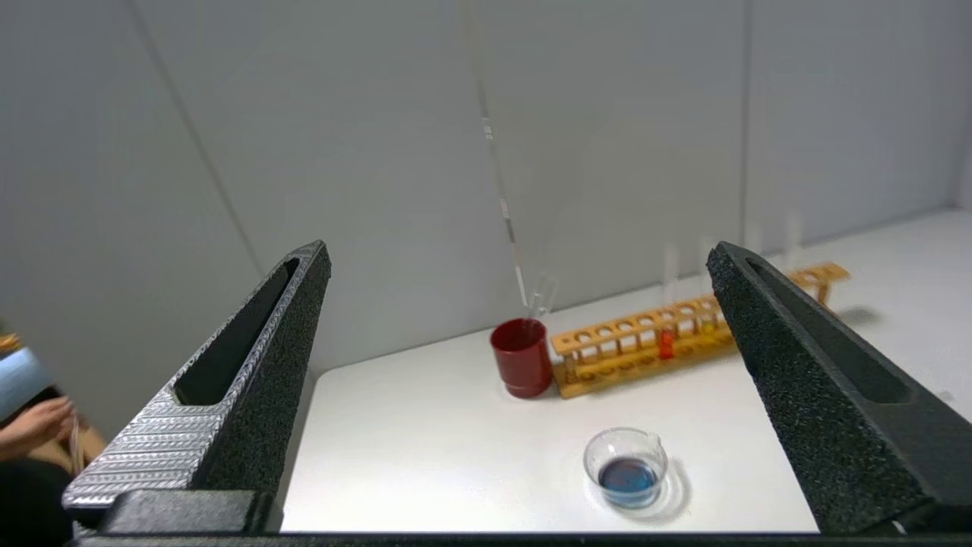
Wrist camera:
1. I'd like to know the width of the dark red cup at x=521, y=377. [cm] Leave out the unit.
7.2
